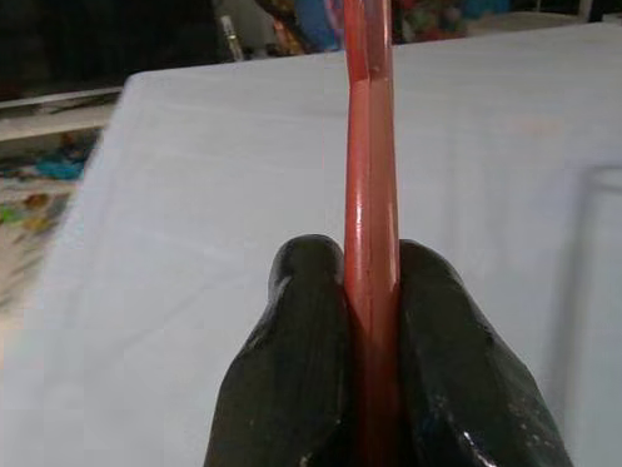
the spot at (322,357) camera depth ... 6.3cm
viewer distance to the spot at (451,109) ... 51.2cm
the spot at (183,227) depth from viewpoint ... 34.9cm
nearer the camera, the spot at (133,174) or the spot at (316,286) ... the spot at (316,286)
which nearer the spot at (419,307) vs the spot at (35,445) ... the spot at (419,307)
